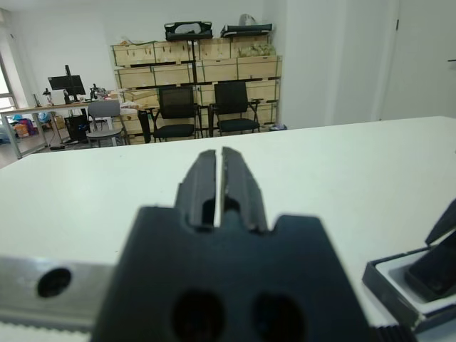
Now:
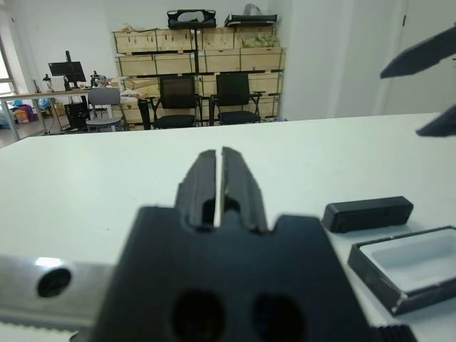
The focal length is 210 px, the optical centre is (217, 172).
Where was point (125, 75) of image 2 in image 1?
[125, 87]
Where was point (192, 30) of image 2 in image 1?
[189, 42]
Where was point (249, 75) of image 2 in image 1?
[247, 84]
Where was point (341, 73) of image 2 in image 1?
[338, 78]
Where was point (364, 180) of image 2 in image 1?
[371, 190]
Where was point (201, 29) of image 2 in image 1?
[198, 40]
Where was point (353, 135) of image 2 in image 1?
[354, 142]
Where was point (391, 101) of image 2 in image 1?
[389, 104]
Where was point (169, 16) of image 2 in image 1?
[167, 28]
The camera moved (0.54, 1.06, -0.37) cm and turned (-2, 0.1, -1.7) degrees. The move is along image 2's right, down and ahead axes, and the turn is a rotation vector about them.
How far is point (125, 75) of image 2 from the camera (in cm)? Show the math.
Match in image 1: (125, 87)
Lens distortion: small
Without the rotation = (125, 87) rotated by (2, -0.1, 1.7) degrees = (126, 76)
Parallax in x = 126 - 125 = 1 px, too small to triangulate
Estimated depth ~ 269.3 cm
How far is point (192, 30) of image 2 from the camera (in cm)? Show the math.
Match in image 1: (189, 42)
Lens distortion: small
Without the rotation = (189, 42) rotated by (2, -0.1, 1.7) degrees = (192, 31)
Parallax in y = 31 - 30 = 1 px, too small to triangulate
Estimated depth ~ 258.9 cm
